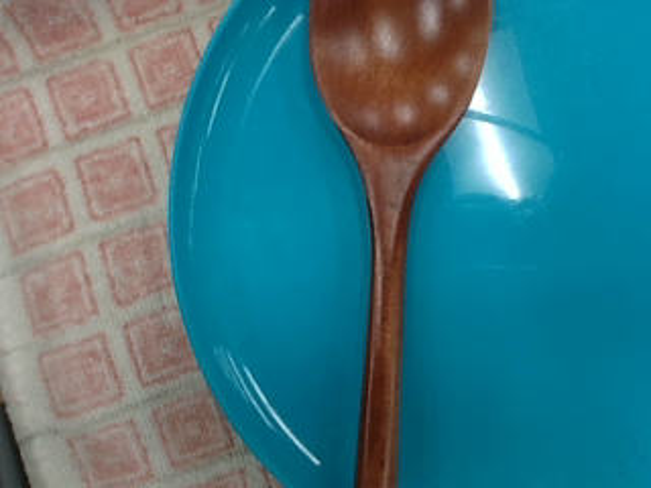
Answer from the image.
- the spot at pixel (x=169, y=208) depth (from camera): 149 mm.
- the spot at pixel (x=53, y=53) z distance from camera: 161 mm.
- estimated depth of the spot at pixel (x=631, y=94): 155 mm.
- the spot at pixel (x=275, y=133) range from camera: 155 mm.
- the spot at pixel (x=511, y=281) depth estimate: 154 mm.
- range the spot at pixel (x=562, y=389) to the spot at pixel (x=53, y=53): 154 mm.
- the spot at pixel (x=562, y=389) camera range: 154 mm.
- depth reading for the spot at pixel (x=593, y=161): 155 mm.
